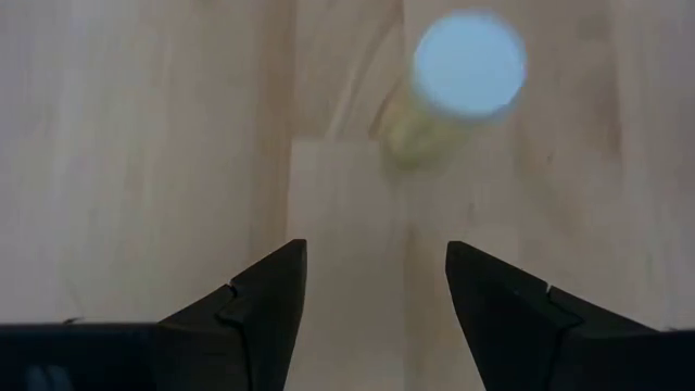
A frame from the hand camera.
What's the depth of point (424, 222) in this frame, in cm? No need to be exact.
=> 14 cm
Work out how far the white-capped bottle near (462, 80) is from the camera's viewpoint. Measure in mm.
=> 81 mm
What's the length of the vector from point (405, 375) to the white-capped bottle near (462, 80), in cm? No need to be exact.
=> 10 cm
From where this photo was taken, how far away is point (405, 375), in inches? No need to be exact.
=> 5 in
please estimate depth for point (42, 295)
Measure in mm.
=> 124 mm
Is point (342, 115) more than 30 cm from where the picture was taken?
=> No
